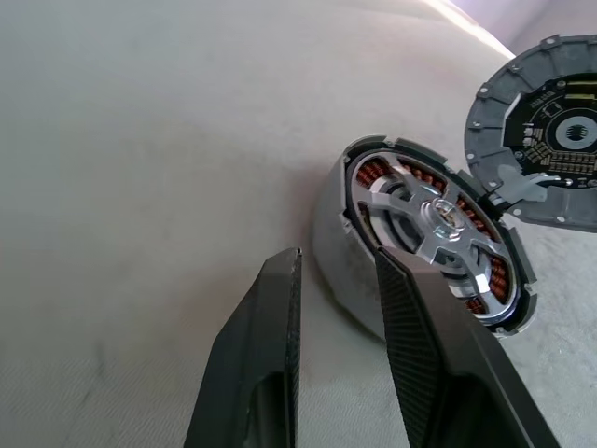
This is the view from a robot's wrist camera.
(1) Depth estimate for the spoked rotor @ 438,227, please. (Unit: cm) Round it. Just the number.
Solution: 15
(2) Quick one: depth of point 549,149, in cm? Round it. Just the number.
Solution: 16
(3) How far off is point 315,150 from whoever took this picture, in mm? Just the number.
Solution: 194
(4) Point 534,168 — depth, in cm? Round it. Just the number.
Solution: 16
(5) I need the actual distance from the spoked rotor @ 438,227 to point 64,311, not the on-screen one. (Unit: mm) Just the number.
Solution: 130
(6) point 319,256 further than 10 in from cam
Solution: no
